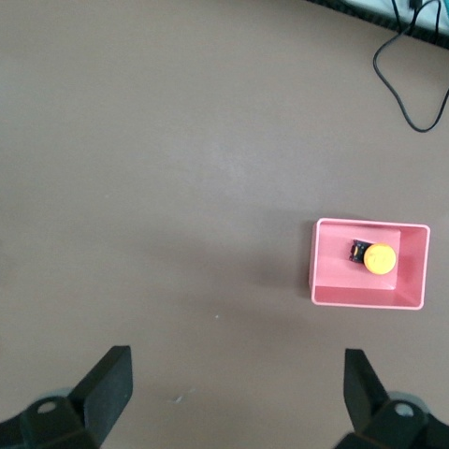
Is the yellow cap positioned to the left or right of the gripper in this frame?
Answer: right
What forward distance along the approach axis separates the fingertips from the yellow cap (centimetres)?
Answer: approx. 27.4 cm
